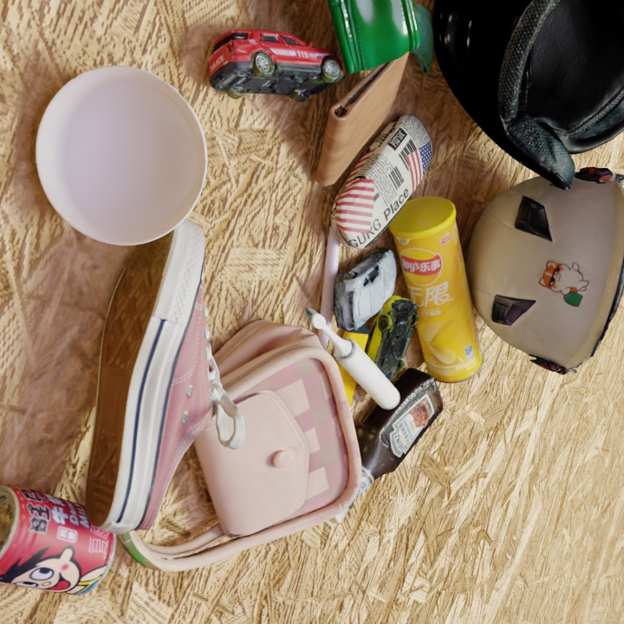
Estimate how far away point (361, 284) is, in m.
0.789
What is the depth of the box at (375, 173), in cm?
79.1
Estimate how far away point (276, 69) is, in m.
0.629
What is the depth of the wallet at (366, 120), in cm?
72.5
